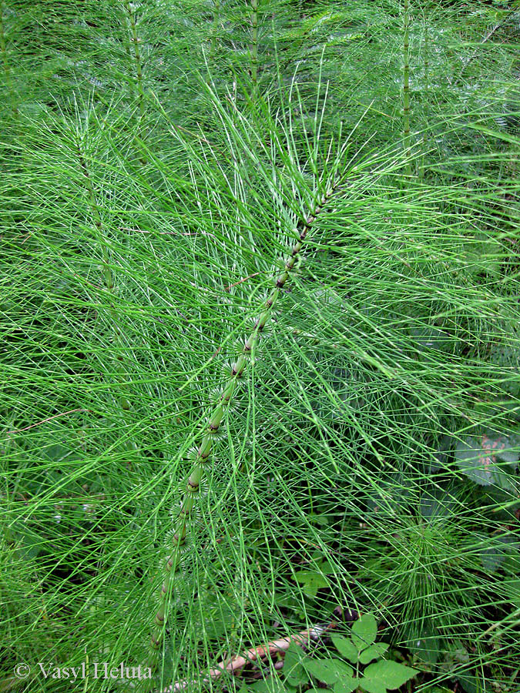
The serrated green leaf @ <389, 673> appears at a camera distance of 82.6 centimeters.
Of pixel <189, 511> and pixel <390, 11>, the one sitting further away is pixel <390, 11>.
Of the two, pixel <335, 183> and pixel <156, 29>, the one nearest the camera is pixel <335, 183>.
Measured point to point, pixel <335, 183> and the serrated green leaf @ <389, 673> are 55.1 centimeters apart.
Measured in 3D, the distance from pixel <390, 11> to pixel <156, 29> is 35.2 centimeters.
